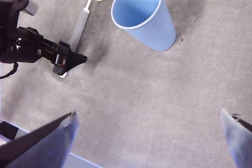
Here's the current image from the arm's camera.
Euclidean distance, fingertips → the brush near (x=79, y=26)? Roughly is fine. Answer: 42 centimetres
